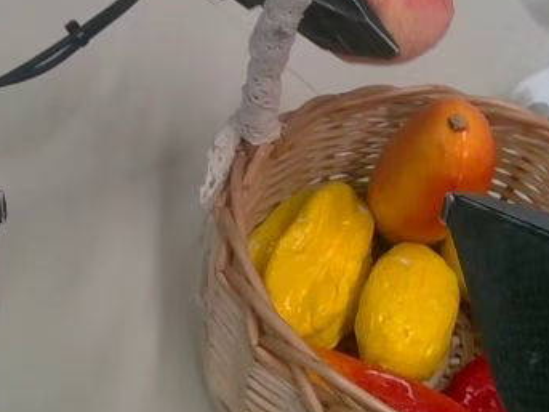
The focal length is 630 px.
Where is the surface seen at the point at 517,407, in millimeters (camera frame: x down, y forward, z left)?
(26, 88, -31)

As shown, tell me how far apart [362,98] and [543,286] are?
0.226 metres

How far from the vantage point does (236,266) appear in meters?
0.233

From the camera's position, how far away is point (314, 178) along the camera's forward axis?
1.041ft

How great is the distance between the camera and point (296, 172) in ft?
0.992

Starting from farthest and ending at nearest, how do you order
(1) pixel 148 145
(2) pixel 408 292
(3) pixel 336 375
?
(1) pixel 148 145, (2) pixel 408 292, (3) pixel 336 375

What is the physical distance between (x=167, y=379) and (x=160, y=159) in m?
0.153

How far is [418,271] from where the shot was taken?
0.295 m

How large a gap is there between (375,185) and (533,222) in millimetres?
229

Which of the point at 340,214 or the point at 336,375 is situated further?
the point at 340,214

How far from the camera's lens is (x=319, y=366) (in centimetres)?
20.6

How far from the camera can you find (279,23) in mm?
220

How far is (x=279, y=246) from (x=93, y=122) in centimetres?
20.1

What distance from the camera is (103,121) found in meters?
0.424

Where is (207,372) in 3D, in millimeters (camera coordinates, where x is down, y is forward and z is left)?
(74, 287, 31)

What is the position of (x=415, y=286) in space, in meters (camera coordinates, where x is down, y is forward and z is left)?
(0.034, 0.290, -0.060)

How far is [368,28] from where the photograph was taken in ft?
0.779

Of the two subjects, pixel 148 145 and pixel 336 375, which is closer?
pixel 336 375

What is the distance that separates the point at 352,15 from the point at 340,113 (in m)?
0.070

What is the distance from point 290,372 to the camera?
0.217 meters

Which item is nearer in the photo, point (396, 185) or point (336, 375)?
point (336, 375)

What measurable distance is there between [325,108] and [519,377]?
0.216 m

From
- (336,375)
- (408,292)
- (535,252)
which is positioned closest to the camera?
(535,252)
